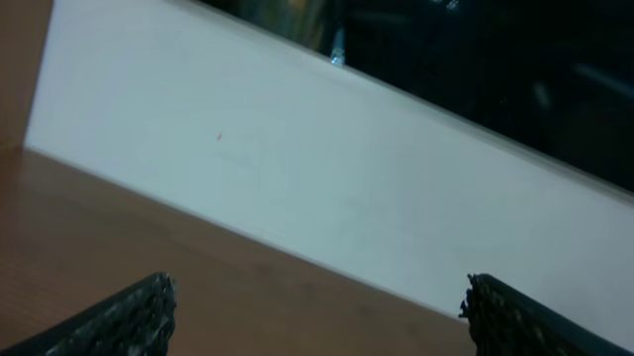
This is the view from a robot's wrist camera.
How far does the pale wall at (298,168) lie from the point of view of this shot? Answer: 62.5 centimeters
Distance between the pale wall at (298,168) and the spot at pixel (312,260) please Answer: 19.3 centimeters
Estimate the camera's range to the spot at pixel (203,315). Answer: 40.4 centimeters
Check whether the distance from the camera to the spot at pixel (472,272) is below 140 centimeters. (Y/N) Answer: Y
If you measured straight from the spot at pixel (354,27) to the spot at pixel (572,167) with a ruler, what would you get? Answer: 54.1 centimeters
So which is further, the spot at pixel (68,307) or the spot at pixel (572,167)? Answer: the spot at pixel (572,167)
